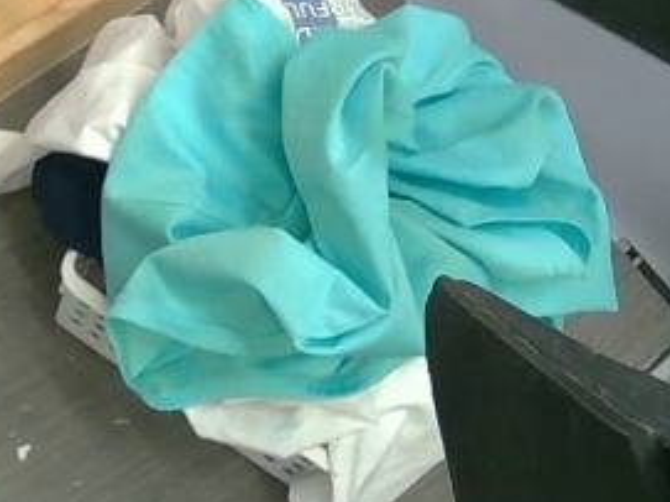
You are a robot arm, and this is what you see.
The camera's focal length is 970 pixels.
- What's the depth of point (658, 443) in this frame?
- about 9.0cm
- Is point (344, 129) less than 22cm from the camera?
- no
- Give an estimate of the distance between point (493, 21) and point (357, 340).
- about 55.4cm
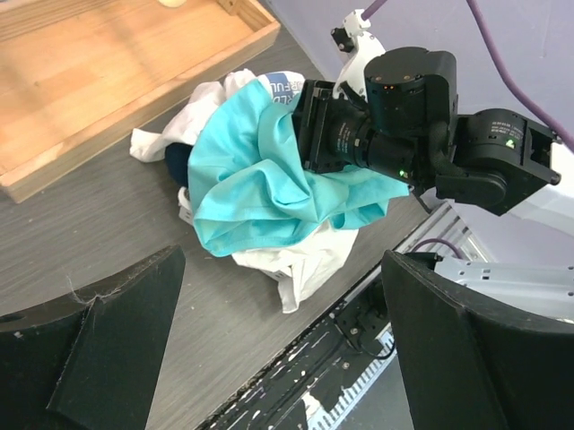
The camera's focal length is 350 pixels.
- What's the depth of point (190, 182) in this frame?
- about 42.5cm
- Is point (308, 88) less than 76cm from the camera?
- yes
- Give an estimate of the distance between point (85, 37) and point (187, 227).
- about 36.8cm
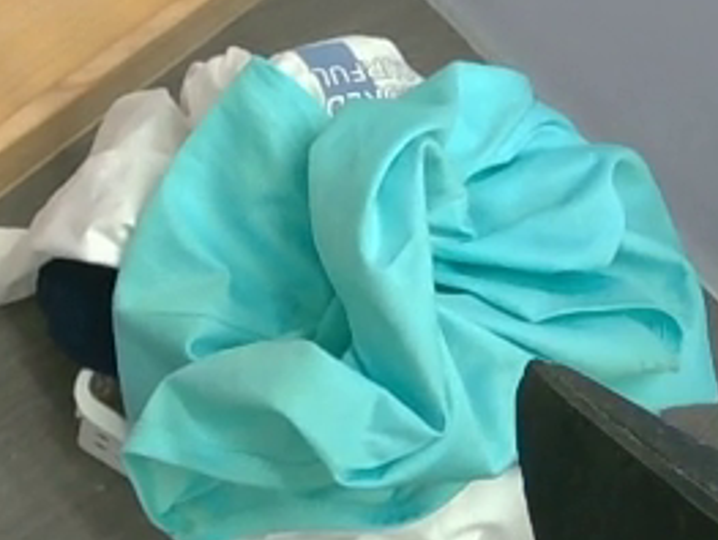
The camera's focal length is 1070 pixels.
- What's the depth of point (247, 20) in this frame?
- about 80.6cm
- Is point (460, 538) less than 80cm from the camera?
- yes
- Give an estimate of the distance between point (247, 20) and point (558, 407).
- about 71.0cm
